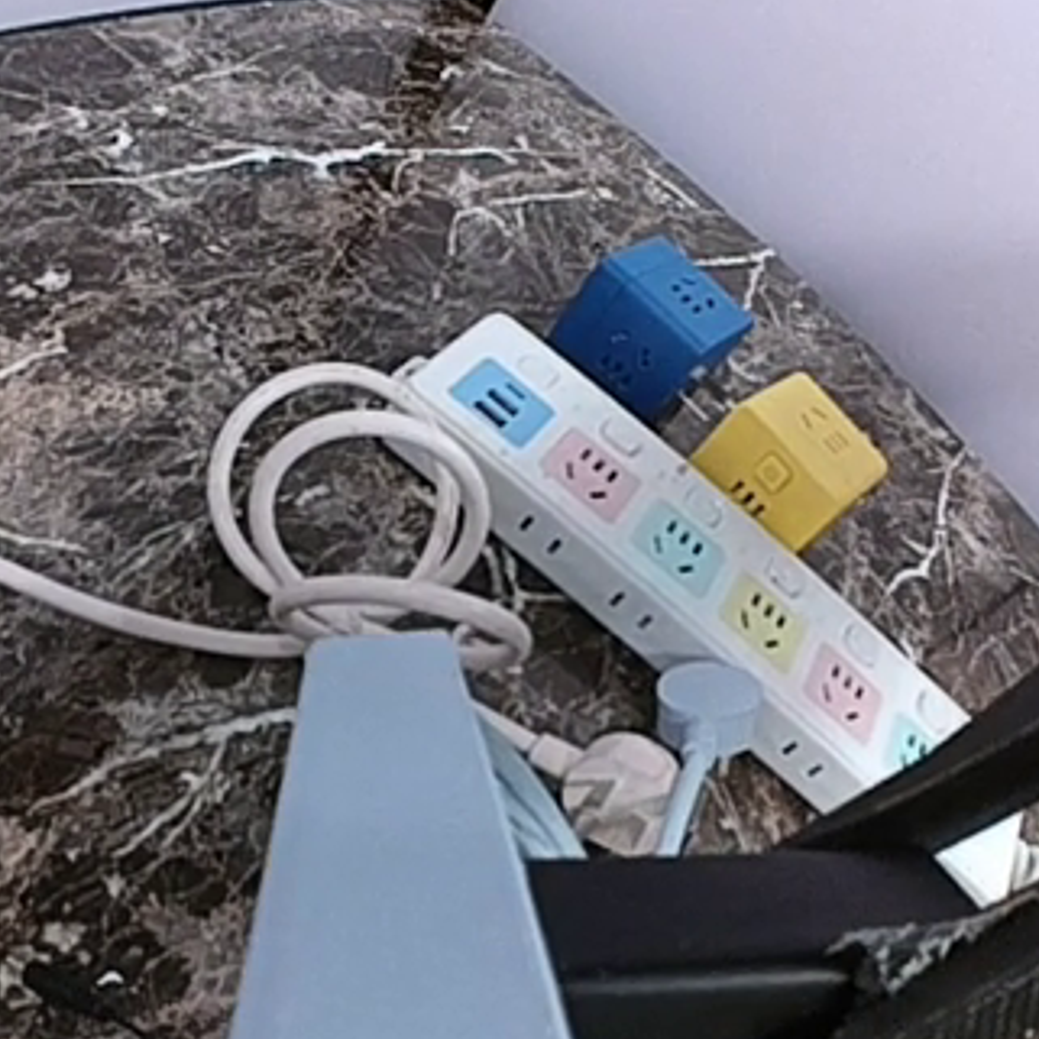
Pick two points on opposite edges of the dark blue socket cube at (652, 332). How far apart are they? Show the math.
Real size: about 6.2 cm
Edge pixels: (593, 276), (701, 378)
Size in the image = sqrt((701 - 593)^2 + (378 - 276)^2) = 149 px
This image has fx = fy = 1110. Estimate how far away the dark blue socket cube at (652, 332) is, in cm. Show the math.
Depth = focal length * real size / size in the image = 1110 * 6.2 / 149 = 46.2 cm
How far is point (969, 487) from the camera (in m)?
0.595
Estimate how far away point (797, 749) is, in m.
0.383
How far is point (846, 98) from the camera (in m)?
0.631
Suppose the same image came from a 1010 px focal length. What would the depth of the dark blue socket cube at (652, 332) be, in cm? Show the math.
Depth = focal length * real size / size in the image = 1010 * 6.2 / 149 = 42.0 cm
